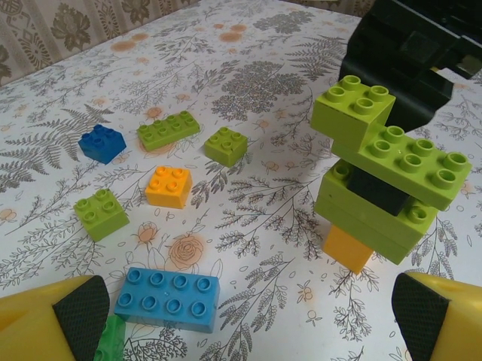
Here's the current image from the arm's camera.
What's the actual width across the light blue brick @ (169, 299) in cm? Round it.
3
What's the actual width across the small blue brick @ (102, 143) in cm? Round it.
4
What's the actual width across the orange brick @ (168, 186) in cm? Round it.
4
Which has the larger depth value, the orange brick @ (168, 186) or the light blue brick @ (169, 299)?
orange brick
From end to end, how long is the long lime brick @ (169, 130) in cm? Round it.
6
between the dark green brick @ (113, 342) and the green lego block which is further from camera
dark green brick
